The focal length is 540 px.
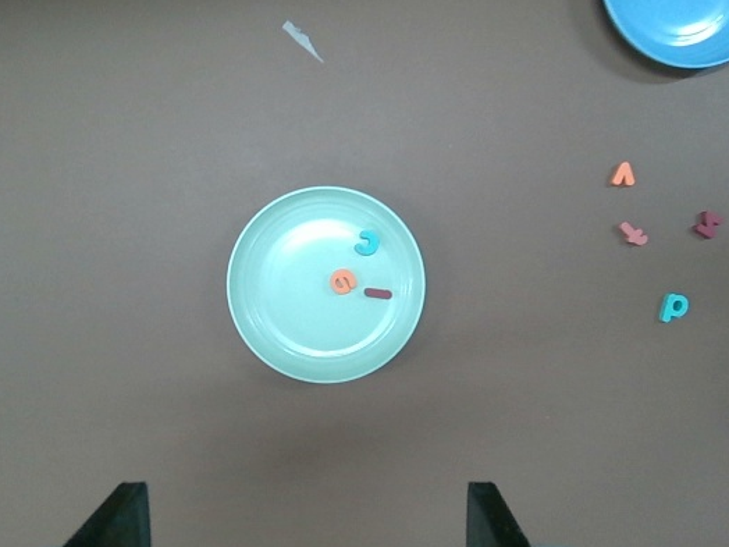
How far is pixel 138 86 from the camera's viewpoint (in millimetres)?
534

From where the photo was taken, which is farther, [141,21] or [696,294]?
[696,294]

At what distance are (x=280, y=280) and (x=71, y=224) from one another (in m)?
0.22

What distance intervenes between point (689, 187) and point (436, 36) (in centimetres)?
31.5

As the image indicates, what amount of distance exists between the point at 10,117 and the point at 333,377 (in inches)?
16.29

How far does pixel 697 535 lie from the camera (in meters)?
0.61

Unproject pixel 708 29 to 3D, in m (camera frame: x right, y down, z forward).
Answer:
(0.359, -0.254, 0.581)

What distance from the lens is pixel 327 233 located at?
55.1cm

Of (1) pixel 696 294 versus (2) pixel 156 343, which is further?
(1) pixel 696 294

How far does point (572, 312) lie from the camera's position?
0.59 metres

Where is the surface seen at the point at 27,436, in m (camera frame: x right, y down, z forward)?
(-0.351, 0.169, 0.538)

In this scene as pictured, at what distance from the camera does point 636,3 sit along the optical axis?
0.57 m

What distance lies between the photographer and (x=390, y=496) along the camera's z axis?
57.6 cm

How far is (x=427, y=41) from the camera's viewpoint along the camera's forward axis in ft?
1.83

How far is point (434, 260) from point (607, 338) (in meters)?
0.21

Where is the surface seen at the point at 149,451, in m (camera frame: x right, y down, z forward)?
(-0.226, 0.187, 0.551)

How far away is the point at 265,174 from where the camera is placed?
55.0 cm

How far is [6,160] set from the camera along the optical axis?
52.5 centimetres

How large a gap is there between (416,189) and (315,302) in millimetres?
157

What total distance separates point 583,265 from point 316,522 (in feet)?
1.31
